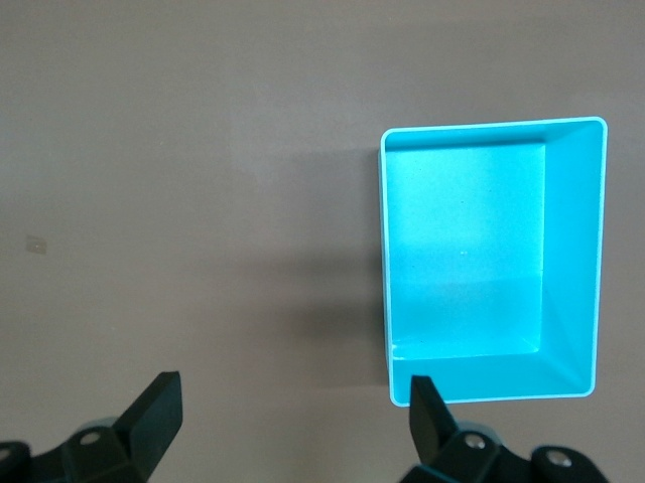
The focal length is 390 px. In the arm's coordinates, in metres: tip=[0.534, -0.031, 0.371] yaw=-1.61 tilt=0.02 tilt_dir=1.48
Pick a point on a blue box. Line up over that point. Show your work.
Blue box: pixel (491, 206)
Spot straight below the gripper: (320, 255)
Error right in the image ≈ 0.230 m
Error up in the image ≈ 0.064 m
Image right, in the arm's axes = (cos(yaw), sin(yaw)) = (cos(-1.61), sin(-1.61)) = (-0.039, -0.999)
Image up, in the arm's axes = (-sin(yaw), cos(yaw)) = (0.999, -0.039)
Move = error right · image right + error up · image up = 0.230 · (-0.039, -0.999) + 0.064 · (0.999, -0.039) = (0.055, -0.232) m
Target = tip + move = (0.534, -0.031) + (0.055, -0.232) = (0.589, -0.263) m
Length of the move = √(0.055² + (-0.232)²) = 0.238 m
Lined up to begin with (within 0.02 m)? 0.238 ≥ 0.02, so no
